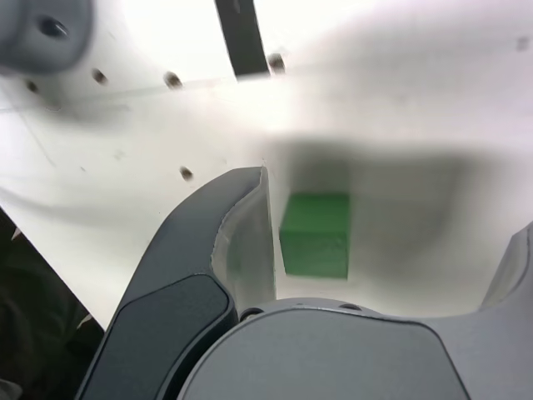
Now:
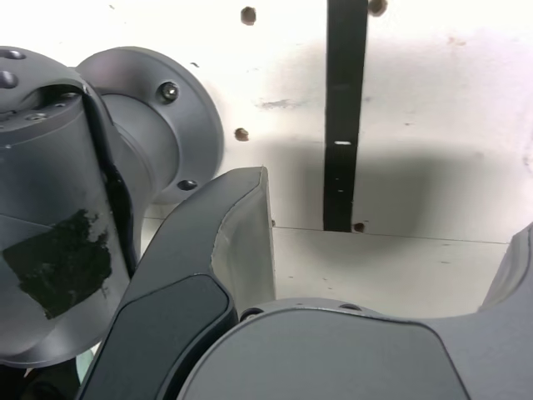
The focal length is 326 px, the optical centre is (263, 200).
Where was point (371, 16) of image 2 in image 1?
out of view
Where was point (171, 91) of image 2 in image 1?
out of view
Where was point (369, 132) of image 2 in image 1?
out of view
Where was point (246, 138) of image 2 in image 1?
out of view
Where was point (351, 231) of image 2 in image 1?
[269, 71]
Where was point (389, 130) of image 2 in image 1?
out of view
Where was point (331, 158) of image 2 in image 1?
out of view
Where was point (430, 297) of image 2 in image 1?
[396, 161]
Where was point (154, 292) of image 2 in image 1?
on the gripper
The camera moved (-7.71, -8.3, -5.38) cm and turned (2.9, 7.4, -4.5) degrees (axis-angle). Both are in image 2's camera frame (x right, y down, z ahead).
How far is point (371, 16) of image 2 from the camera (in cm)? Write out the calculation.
Same point in image 1: out of view, so can't triangulate
Estimated depth ≈ 15.9 cm
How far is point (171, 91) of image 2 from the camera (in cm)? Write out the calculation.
Same point in image 1: out of view, so can't triangulate
Estimated depth ≈ 18.7 cm
